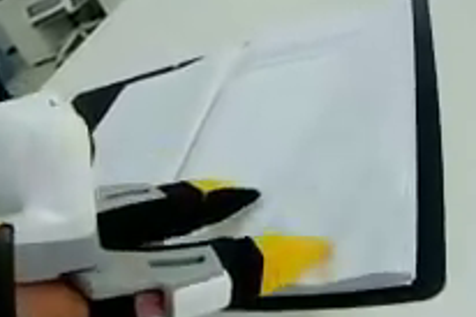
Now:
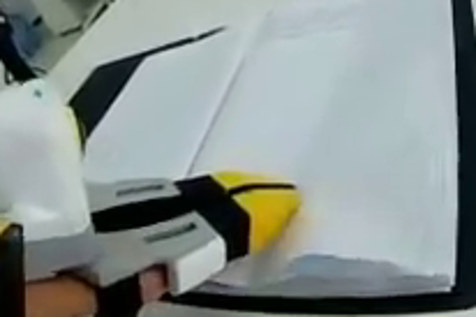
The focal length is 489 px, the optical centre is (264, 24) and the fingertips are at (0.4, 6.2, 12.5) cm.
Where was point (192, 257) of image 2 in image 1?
[196, 287]
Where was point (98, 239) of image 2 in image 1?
[101, 247]
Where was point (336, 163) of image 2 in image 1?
[309, 178]
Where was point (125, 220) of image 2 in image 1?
[129, 237]
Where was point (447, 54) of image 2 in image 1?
[408, 77]
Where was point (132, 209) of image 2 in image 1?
[127, 215]
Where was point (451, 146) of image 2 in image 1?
[411, 159]
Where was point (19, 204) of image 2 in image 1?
[30, 206]
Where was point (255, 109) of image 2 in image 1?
[233, 133]
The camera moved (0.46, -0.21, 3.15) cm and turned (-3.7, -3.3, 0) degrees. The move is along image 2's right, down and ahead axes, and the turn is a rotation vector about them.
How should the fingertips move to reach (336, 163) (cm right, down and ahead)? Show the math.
Match in image 1: (309, 178)
Lens distortion: too large to triangulate
Depth ≈ 27.8 cm
Right of the camera ≈ 4.3 cm
Down from the camera ≈ 8.2 cm
Offset = (right, down, depth) − fingertips = (4.3, 8.2, 27.8) − (0.4, 6.2, 12.5) = (3.9, 2.0, 15.3) cm
Between the fingers? no
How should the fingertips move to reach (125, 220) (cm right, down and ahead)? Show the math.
Match in image 1: (129, 237)
Lens distortion: too large to triangulate
Depth ≈ 22.1 cm
Right of the camera ≈ -6.8 cm
Down from the camera ≈ 9.7 cm
Offset = (right, down, depth) − fingertips = (-6.8, 9.7, 22.1) − (0.4, 6.2, 12.5) = (-7.2, 3.5, 9.6) cm
Between the fingers? no
